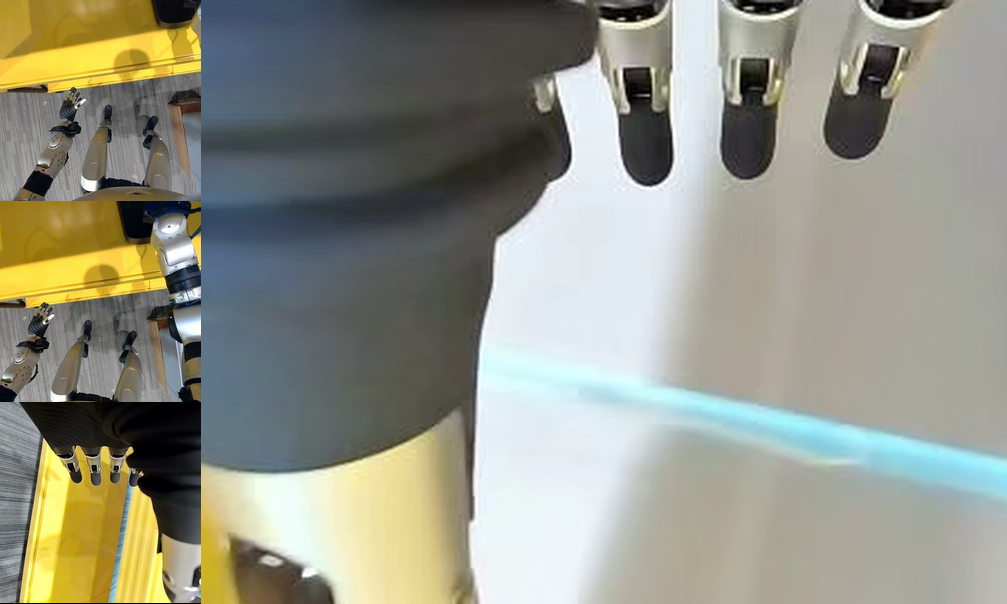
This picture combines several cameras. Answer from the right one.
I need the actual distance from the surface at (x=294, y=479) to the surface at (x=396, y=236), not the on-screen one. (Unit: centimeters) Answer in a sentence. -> The actual distance between the surface at (x=294, y=479) and the surface at (x=396, y=236) is close to 2.9cm.
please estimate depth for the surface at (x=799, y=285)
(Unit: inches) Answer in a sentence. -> From where the picture was taken, the surface at (x=799, y=285) is about 23.5in away.
